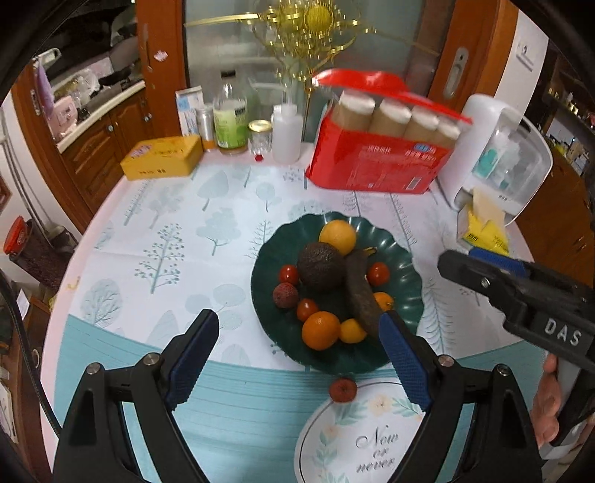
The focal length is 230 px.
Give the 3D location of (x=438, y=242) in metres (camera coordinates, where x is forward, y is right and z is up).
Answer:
(0.387, 0.278, 0.019)

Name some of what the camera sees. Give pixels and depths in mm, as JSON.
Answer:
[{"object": "green plate", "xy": [409, 297], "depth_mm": 297}]

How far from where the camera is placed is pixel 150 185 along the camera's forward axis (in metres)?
0.405

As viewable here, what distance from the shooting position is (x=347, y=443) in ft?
0.647

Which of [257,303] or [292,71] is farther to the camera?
[292,71]

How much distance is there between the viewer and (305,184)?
43.4 cm

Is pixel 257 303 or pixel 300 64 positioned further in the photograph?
pixel 300 64

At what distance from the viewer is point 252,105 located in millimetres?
408

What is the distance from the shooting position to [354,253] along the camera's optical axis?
31.2cm

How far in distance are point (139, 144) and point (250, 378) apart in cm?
56.5

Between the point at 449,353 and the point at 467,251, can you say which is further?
the point at 467,251

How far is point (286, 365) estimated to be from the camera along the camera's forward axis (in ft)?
0.825

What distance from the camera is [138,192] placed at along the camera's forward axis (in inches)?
15.45

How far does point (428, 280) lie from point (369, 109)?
11.34 inches

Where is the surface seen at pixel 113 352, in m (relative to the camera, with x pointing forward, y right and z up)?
(0.221, -0.256, -0.142)

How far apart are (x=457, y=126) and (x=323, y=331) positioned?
0.443m

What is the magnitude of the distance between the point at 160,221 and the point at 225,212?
0.123 metres

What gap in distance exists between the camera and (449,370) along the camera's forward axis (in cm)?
6.4
